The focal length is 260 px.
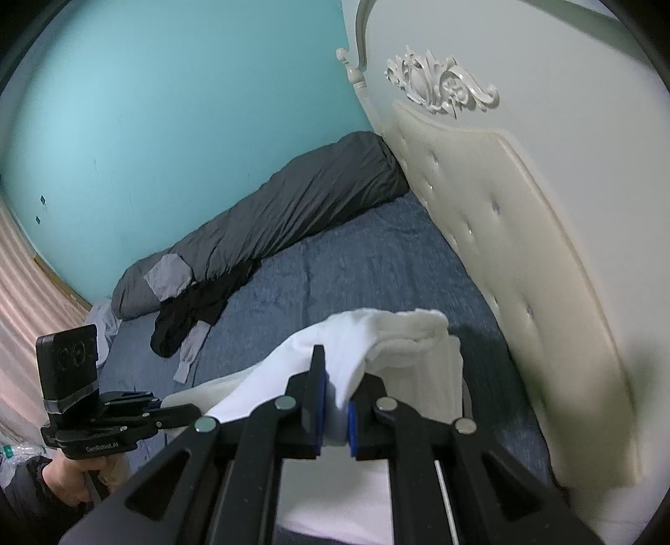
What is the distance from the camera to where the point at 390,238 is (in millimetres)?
700

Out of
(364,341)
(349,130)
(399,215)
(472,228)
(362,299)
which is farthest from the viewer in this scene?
(349,130)

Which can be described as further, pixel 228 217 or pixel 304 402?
pixel 228 217

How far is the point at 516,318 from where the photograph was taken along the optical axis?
29.9 cm

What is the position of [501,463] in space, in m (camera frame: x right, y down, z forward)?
(0.046, 0.048, 0.046)

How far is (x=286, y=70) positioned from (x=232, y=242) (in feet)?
2.372

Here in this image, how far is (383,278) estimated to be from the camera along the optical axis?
62.7cm

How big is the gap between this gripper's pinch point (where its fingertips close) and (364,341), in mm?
33

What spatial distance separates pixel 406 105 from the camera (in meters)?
0.408

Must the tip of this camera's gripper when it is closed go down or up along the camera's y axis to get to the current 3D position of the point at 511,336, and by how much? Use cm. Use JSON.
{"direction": "down", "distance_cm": 4.5}

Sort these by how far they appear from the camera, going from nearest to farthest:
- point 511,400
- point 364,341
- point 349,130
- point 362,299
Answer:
point 364,341 < point 511,400 < point 362,299 < point 349,130

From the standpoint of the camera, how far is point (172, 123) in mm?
792

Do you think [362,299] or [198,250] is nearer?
[362,299]

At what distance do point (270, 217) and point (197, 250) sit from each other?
1.388ft

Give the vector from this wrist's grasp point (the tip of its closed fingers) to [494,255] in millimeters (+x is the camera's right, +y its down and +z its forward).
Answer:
(231, -79, 187)

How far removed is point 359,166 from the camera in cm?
74.9

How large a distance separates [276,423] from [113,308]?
1.834 meters

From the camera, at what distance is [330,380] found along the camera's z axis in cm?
9.7

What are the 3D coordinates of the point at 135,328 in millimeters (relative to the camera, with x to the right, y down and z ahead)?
(-1163, 257, 1182)

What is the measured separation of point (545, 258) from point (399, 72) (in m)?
0.382

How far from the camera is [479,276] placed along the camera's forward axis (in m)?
0.421

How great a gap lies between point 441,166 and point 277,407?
1.446 feet

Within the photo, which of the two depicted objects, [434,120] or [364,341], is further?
[434,120]

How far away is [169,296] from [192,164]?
60.9 cm

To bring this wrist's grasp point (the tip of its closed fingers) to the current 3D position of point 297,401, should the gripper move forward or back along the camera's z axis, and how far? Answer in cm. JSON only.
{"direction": "back", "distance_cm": 4.8}

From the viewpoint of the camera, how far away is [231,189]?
1065mm

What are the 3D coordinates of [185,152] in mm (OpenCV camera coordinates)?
(-661, -594, 906)
